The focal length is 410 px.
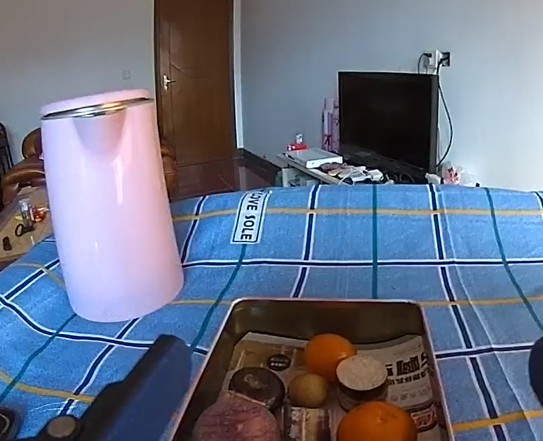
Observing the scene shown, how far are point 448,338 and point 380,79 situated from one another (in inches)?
69.40

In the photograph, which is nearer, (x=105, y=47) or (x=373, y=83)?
(x=373, y=83)

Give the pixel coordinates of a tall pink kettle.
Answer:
[109, 206]

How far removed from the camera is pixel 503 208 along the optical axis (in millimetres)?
469

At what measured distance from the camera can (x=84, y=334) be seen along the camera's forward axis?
36.1cm

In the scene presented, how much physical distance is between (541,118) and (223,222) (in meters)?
1.33

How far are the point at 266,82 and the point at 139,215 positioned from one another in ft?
11.71

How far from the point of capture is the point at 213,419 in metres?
0.20

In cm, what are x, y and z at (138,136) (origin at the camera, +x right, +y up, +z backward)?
(-12.6, 7.6, -36.4)

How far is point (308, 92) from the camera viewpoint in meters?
2.95

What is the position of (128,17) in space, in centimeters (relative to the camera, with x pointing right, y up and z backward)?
(-156.5, 204.0, -369.1)

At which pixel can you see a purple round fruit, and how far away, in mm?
(236, 435), 195 mm

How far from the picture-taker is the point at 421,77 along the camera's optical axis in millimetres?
1579

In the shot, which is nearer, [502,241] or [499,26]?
[502,241]

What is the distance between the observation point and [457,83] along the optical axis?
1608 mm

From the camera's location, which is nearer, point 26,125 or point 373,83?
point 373,83

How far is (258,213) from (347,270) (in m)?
0.14

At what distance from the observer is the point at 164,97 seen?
13.686 ft

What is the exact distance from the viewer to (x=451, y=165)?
171.7cm
